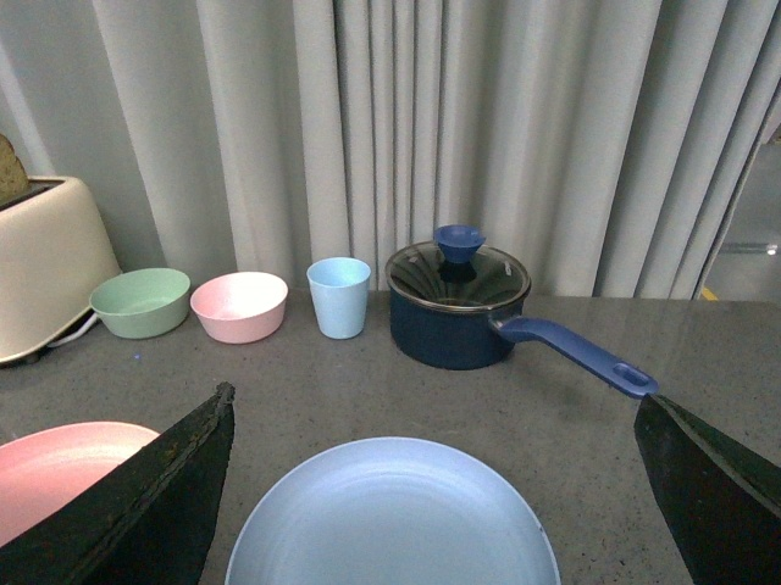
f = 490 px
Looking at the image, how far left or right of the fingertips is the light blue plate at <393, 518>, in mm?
left by 7 mm
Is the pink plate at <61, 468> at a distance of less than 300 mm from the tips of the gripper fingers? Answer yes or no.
no
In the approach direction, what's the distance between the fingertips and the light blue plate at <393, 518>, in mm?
approx. 168 mm
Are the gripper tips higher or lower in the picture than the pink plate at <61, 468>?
higher
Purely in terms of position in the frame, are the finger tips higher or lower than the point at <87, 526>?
higher
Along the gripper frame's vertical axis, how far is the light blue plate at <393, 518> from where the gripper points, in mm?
down by 273 mm
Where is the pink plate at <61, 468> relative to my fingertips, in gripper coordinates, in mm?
left by 290 mm, down by 262 mm, forward by 206 mm
